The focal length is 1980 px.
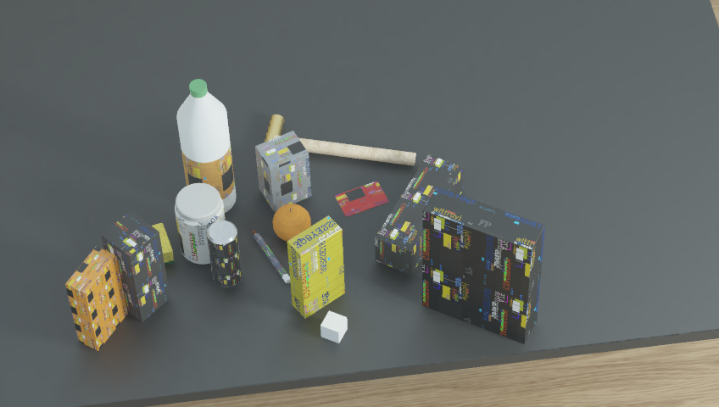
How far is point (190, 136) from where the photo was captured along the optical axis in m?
3.46

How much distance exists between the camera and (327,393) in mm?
4409

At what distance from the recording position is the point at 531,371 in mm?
4432

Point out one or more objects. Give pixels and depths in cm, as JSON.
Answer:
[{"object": "box", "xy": [408, 214], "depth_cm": 353.3}, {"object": "can", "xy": [224, 253], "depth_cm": 344.4}]

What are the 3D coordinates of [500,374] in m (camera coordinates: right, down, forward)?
(0.316, 0.382, 4.430)

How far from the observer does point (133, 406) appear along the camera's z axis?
3.40 m

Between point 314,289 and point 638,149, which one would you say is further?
point 638,149

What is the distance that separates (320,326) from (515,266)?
1.228ft

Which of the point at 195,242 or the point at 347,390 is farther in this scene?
the point at 347,390

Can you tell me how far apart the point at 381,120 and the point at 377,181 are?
15.0cm

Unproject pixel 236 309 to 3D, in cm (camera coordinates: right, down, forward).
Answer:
(-21.7, 18.7, 349.8)

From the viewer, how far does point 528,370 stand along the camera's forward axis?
443.4 centimetres

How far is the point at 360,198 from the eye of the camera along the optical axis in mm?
3644

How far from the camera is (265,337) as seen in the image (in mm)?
3460

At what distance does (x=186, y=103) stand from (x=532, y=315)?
701 mm

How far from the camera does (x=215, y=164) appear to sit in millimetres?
3518

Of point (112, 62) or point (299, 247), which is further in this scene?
point (112, 62)

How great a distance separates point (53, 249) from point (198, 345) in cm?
34.7
